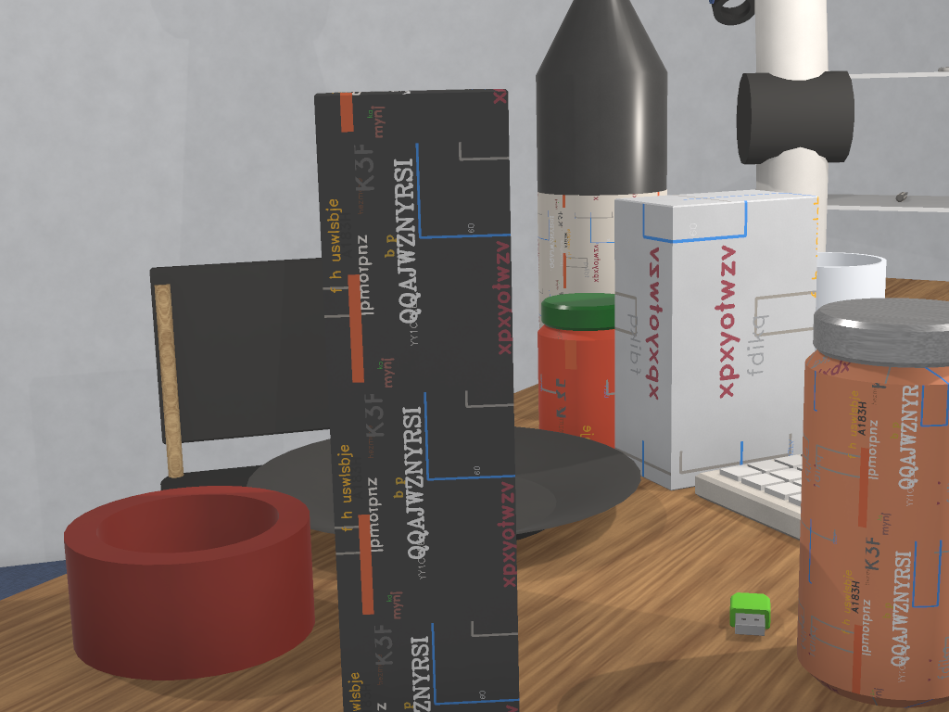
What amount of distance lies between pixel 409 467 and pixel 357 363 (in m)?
0.04

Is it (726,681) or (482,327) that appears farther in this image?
(726,681)

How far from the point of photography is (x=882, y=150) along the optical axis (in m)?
3.75

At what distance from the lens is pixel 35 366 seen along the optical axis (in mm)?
3220

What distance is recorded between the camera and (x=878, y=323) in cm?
45.2

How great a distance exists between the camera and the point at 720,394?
738 millimetres

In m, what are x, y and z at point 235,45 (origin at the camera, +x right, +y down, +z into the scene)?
(-0.587, -0.762, 3.207)

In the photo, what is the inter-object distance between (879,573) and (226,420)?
206.9 cm

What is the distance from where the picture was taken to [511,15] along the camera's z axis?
11.092 feet

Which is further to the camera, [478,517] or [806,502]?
[806,502]

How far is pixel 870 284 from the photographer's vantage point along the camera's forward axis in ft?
2.83

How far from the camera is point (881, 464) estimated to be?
455mm

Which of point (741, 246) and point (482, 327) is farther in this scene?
point (741, 246)

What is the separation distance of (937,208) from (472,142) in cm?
203.3

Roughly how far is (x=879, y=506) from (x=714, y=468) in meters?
0.29

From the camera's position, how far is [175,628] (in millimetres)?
509

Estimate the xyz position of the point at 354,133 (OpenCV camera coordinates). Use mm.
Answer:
(-38, -70, 410)
